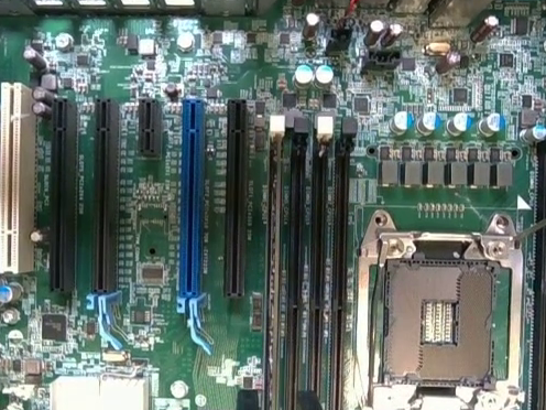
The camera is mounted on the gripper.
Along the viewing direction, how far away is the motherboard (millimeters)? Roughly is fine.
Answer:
208 mm
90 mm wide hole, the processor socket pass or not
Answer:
Yes
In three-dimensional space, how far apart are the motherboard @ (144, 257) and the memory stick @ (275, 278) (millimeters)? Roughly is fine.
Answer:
63 mm
